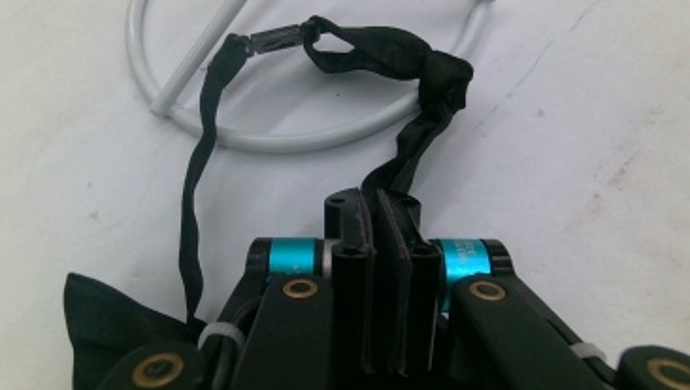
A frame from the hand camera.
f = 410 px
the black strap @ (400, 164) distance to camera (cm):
10
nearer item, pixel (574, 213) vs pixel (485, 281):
pixel (485, 281)
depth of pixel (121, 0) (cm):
17
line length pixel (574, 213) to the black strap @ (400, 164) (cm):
5
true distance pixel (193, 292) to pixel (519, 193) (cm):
10
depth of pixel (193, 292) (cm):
12
